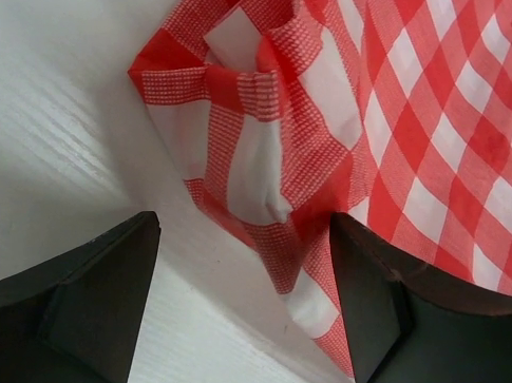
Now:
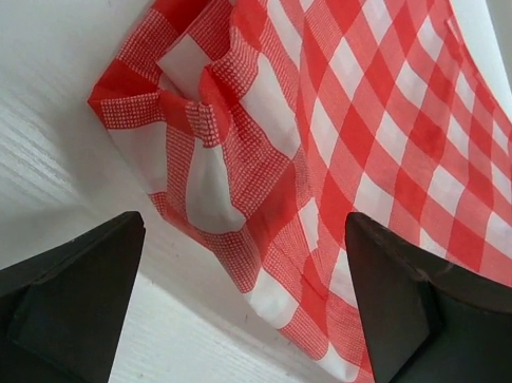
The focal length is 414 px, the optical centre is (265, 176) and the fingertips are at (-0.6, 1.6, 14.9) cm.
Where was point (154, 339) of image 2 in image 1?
[190, 347]
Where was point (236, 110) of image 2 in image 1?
[294, 87]
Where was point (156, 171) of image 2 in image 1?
[195, 155]
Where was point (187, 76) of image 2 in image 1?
[236, 52]
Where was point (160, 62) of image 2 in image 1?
[208, 37]
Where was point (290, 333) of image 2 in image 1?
[327, 345]
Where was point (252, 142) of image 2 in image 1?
[308, 126]
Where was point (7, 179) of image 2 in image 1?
[42, 158]
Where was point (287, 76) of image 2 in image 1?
[349, 58]
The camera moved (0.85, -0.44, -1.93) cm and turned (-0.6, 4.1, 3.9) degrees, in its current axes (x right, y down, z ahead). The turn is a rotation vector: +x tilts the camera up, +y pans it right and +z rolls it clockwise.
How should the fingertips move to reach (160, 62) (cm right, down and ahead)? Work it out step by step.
Same point in image 1: (208, 37)
Lens distortion: small
With the camera's turn undone = (208, 37) rotated by (0.6, -4.1, -3.9) degrees = (168, 36)
Disparity in y = 36 - 62 = -26 px
Pixels from centre = 36 - 176 = -140 px
Depth = (focal length * move down - pixels from centre * move ahead) / disparity = (414 * (-0.44) - (-140) * (-1.93)) / (-26) = (-182.16 - 270.2) / (-26) = -452.36 / (-26) = 17.4 cm
Right of the camera = (x - centre x) * depth / focal length = (160 - 265) * 17.4 / 414 = -4.4 cm
Down from the camera = (y - centre y) * depth / focal length = (62 - 176) * 17.4 / 414 = -4.8 cm
Offset = (right, down, depth) - fingertips = (-4.4, -4.8, 17.4) - (-0.6, 1.6, 14.9) = (-3.8, -6.4, 2.5) cm
If I closed now, would that point be between the fingertips? no
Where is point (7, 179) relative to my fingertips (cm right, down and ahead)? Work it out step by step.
Same point in image 1: (42, 158)
Lens distortion: small
With the camera's turn undone = (42, 158) rotated by (0.6, -4.1, -3.9) degrees = (1, 170)
Disparity in y = 170 - 179 = -9 px, too small to triangulate
Depth by eye ~ 14.4 cm
Right of the camera = (x - centre x) * depth / focal length = (7 - 265) * 14.4 / 414 = -9.0 cm
Down from the camera = (y - centre y) * depth / focal length = (179 - 176) * 14.4 / 414 = 0.1 cm
Offset = (right, down, depth) - fingertips = (-9.0, 0.1, 14.4) - (-0.6, 1.6, 14.9) = (-8.4, -1.5, -0.5) cm
If I closed now, would that point be between the fingertips? no
